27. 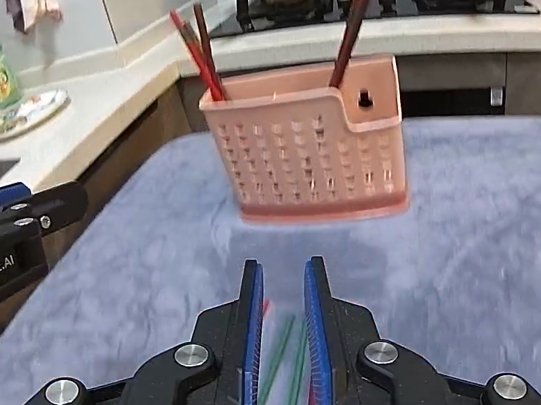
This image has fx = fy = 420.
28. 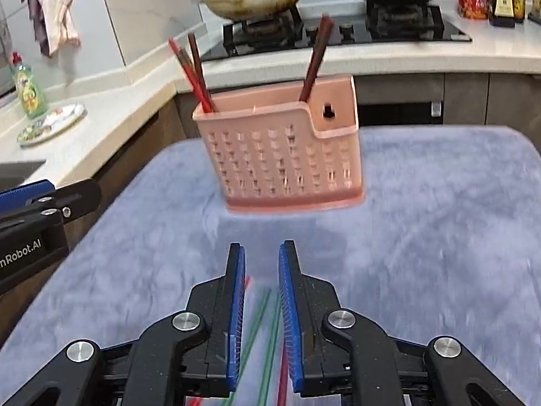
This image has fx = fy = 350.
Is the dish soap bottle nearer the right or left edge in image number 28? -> left
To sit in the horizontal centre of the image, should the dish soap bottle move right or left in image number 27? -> right
